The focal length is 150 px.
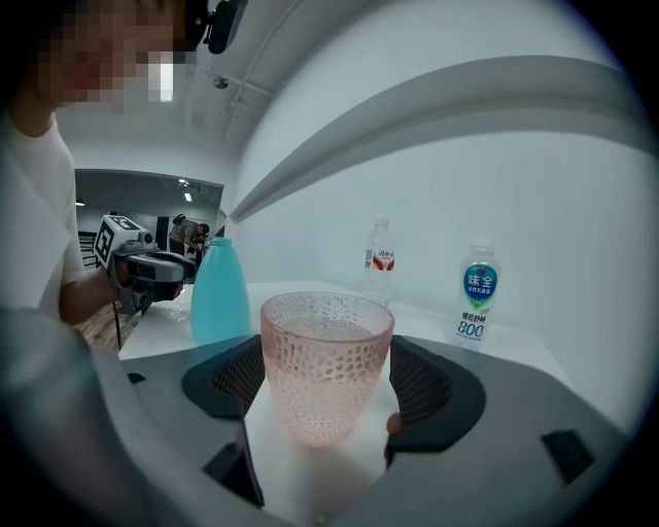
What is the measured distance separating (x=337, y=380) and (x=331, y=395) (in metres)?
0.013

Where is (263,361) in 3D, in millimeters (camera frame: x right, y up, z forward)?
(-39, -60, 79)

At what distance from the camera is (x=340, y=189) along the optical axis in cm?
73.6

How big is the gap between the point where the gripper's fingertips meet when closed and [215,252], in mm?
156

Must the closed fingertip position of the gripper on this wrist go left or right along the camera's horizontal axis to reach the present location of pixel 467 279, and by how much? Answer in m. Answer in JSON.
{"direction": "right", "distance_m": 0.218}

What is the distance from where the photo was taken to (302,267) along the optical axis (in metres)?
0.959

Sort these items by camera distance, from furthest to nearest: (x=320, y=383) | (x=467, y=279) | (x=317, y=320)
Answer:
(x=467, y=279)
(x=317, y=320)
(x=320, y=383)

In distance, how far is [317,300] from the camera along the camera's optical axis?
4.05 inches

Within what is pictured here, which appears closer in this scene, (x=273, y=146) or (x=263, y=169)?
(x=273, y=146)

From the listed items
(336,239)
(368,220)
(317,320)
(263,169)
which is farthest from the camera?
(263,169)

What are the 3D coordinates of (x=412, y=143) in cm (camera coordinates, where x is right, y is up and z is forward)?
(31.7, 44.5, 46.1)

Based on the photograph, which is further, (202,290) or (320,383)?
(202,290)

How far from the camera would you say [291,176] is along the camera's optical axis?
1.087m

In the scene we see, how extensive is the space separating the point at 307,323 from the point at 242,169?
8.981 feet

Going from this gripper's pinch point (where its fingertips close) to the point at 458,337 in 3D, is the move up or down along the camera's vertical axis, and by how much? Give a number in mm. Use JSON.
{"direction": "down", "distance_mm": 66}

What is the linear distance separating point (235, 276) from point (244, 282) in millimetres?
19

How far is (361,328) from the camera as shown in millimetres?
99

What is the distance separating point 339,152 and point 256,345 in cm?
93.1

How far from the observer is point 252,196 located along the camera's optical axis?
5.126ft

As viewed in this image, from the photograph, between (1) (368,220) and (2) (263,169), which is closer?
(1) (368,220)

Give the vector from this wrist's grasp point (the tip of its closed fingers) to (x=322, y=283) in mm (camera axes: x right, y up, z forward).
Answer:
(-17, -45, 569)

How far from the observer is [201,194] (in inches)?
145.92

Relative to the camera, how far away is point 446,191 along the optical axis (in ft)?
1.286

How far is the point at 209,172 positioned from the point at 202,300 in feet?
11.088

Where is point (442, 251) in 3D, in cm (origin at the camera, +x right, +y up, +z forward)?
(34.4, 2.9, 40.8)

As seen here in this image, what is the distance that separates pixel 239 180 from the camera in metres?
2.093

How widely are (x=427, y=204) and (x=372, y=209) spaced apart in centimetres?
21.9
